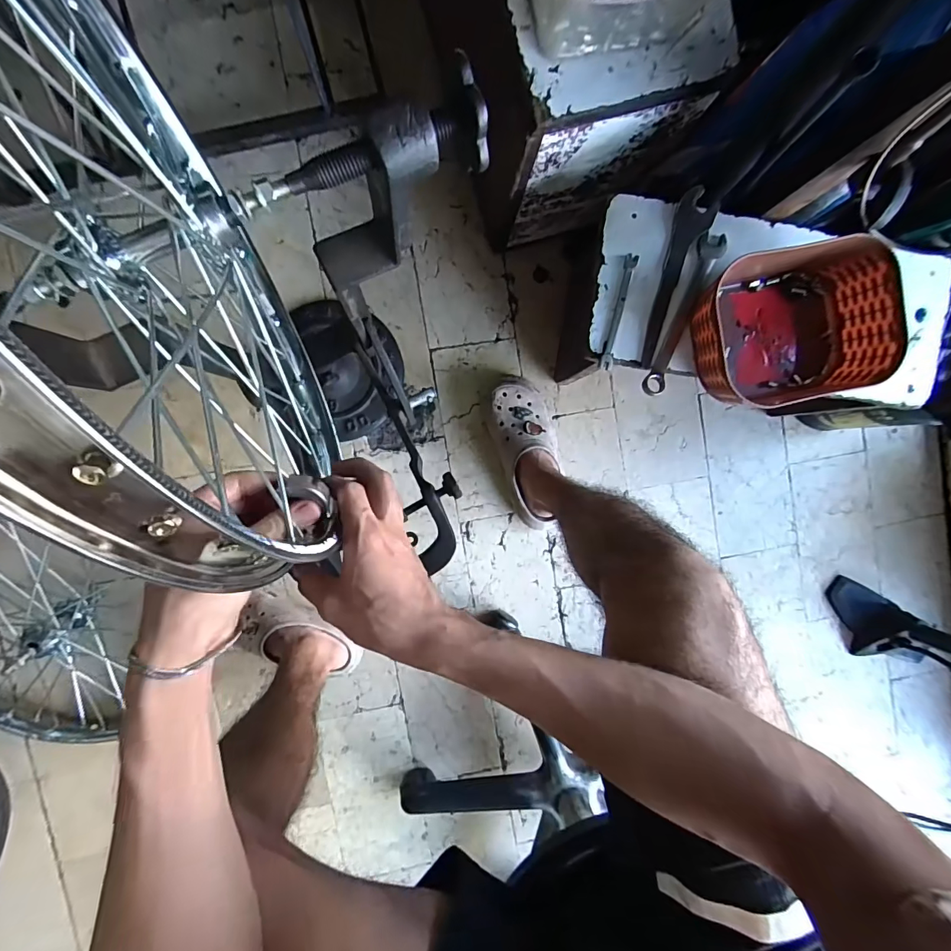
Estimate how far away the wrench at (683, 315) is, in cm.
53.0
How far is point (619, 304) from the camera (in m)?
0.518
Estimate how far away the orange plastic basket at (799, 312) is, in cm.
50.9
